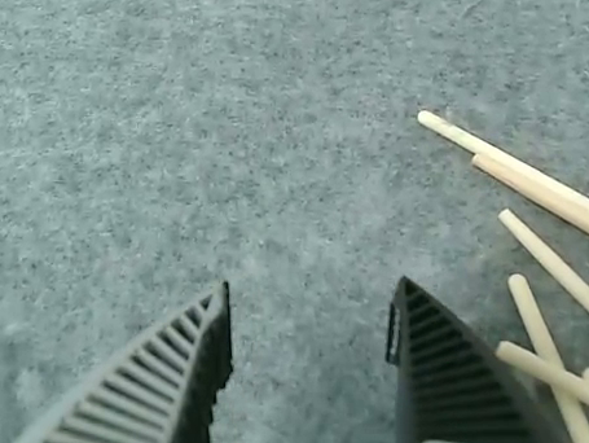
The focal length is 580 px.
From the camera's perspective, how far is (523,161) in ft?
0.65

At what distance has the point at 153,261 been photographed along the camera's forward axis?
19.0 cm

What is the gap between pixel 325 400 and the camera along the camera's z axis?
0.549ft

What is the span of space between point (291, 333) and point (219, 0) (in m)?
0.15

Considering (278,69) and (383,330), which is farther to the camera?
(278,69)

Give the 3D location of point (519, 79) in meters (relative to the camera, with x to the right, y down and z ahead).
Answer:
(0.082, -0.052, 0.214)

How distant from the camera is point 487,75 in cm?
21.6

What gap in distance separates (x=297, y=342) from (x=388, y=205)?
55 mm

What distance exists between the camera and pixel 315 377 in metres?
0.17

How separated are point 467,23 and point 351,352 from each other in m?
0.14

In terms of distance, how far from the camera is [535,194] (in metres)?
0.19

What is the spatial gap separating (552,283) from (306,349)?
7.6 cm

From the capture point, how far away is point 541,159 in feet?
0.65

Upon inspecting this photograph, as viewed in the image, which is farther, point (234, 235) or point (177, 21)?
point (177, 21)

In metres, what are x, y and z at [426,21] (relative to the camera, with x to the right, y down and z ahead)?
(0.052, -0.079, 0.231)

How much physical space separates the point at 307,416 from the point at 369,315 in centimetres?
3.4

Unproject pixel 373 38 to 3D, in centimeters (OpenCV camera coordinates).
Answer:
(3.1, -7.2, 22.9)

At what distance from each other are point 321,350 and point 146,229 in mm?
71

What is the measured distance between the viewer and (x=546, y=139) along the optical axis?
7.90 inches

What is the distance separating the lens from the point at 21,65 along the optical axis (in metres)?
0.24

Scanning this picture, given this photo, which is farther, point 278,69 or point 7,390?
point 278,69
